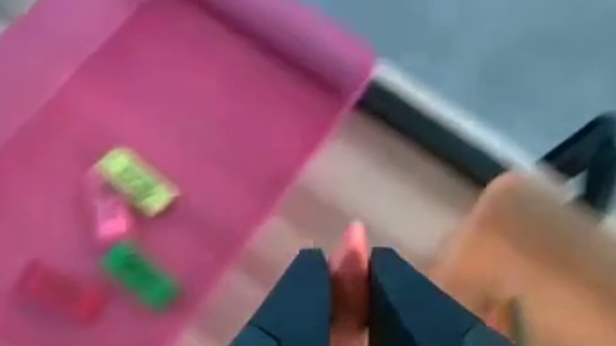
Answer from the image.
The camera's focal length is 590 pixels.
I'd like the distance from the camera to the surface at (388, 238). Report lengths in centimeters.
Somewhere near 38.3 centimeters.

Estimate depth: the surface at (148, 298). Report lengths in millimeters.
It's 344 millimeters away.

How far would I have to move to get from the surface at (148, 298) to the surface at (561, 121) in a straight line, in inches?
Around 52.1 inches, point to point.

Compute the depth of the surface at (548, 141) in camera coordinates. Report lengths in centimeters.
The camera is 141.3 centimeters from the surface at (548, 141).

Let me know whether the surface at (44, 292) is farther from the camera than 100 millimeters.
yes

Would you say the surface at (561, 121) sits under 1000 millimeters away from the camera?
no

